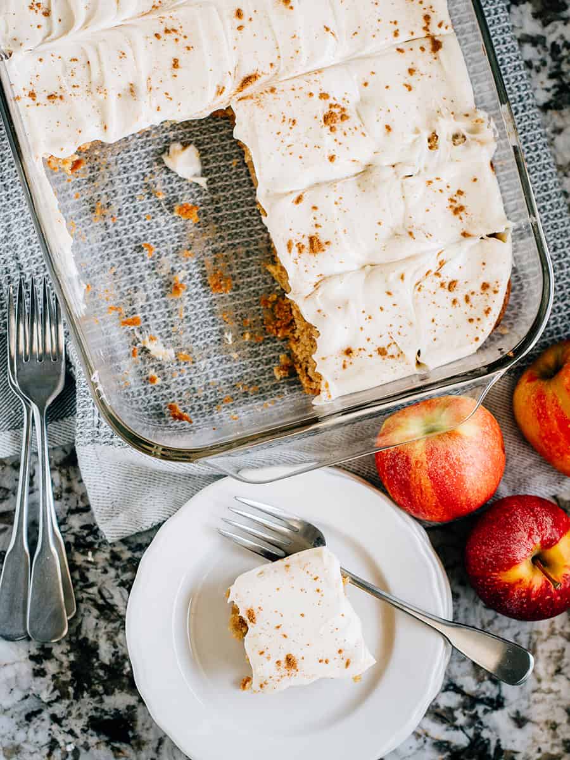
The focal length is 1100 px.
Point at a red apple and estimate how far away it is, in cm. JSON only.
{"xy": [441, 458], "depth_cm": 54.9}
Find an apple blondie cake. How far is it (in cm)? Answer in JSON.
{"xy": [296, 623], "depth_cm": 54.9}
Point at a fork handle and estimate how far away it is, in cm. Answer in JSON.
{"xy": [45, 557], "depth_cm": 58.2}
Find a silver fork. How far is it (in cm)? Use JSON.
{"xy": [42, 394], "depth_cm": 57.7}
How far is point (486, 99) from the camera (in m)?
0.521
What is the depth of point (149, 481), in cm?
58.6
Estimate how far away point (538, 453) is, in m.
0.577
